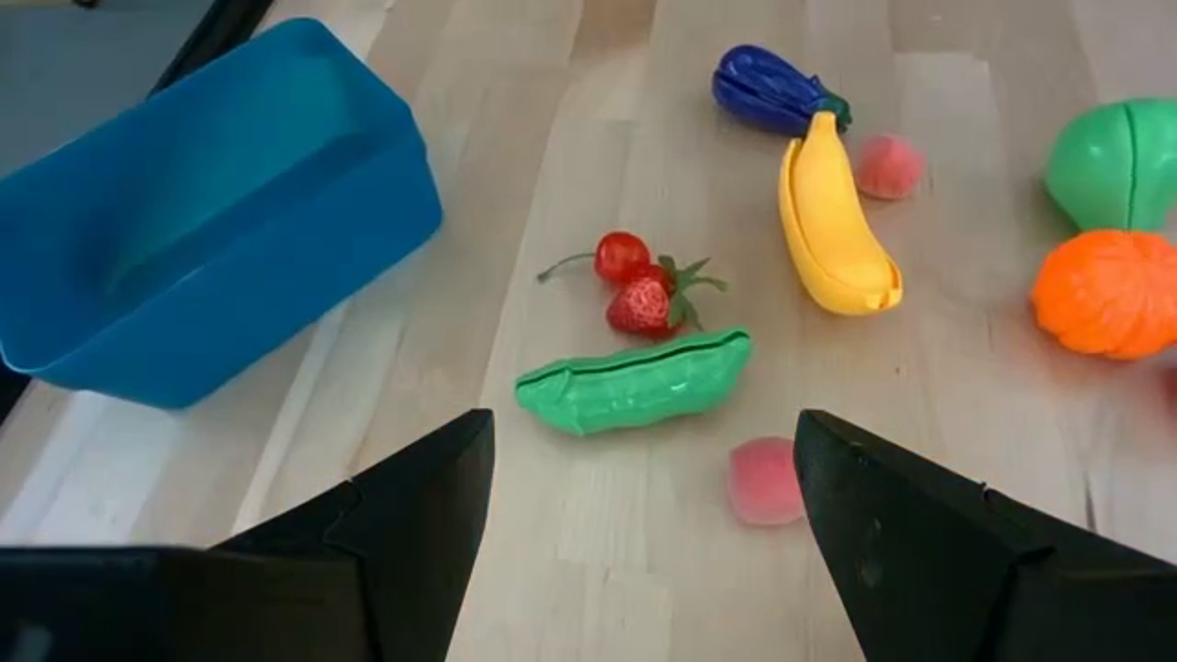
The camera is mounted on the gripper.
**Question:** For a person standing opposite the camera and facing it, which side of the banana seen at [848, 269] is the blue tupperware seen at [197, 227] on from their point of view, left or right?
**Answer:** right

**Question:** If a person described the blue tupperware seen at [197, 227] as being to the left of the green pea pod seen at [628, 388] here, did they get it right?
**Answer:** yes

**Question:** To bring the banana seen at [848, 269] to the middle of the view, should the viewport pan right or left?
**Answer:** right

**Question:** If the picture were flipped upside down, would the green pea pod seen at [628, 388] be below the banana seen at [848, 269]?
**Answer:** no

